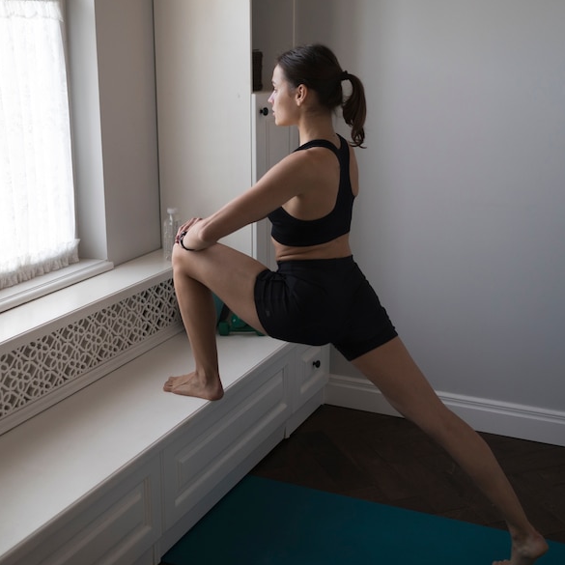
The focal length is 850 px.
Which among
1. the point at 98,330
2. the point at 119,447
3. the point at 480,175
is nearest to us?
the point at 119,447

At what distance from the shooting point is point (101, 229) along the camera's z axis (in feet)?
10.4

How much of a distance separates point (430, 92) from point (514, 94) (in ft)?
1.07

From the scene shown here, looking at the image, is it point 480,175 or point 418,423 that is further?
point 480,175

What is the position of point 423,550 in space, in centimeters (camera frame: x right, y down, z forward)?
(45, 85, 270)

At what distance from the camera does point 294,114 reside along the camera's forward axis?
2362 mm

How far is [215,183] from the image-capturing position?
11.0ft

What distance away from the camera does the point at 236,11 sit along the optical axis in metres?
3.13

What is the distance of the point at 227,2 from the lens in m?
3.14

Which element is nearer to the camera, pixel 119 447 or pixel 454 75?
pixel 119 447

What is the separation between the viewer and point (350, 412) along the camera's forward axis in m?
3.76

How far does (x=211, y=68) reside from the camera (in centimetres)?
324

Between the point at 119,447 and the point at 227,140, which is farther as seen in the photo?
the point at 227,140

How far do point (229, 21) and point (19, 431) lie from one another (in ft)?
5.44

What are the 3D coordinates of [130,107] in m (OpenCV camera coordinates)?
(-0.57, -0.66, 3.22)

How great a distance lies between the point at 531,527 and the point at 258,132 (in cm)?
170

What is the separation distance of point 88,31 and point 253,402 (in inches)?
56.4

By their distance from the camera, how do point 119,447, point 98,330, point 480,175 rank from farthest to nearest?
1. point 480,175
2. point 98,330
3. point 119,447

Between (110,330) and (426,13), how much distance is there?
1724 mm

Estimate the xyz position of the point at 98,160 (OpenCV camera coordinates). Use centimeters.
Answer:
(-67, -44, 309)

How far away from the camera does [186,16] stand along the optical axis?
127 inches

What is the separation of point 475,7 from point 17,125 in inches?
68.8

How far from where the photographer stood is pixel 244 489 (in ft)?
9.99
